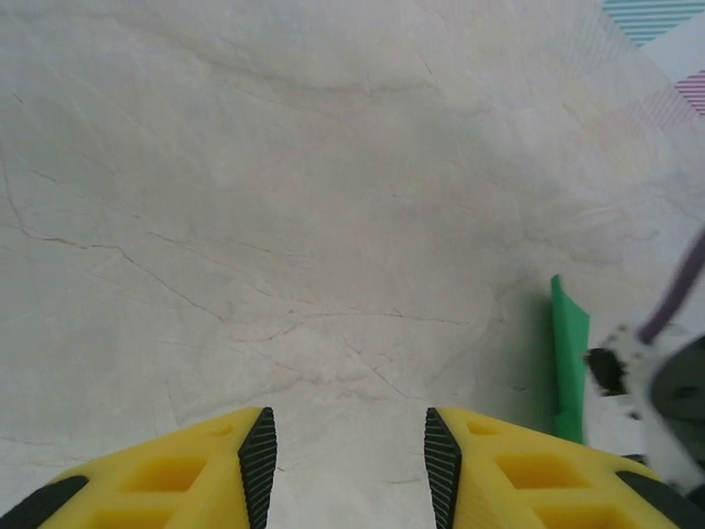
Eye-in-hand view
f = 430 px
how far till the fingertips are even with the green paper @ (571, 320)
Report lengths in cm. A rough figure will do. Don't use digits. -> Twenty-two centimetres.
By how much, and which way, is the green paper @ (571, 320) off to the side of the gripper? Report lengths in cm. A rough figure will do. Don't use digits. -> Eighteen centimetres right.
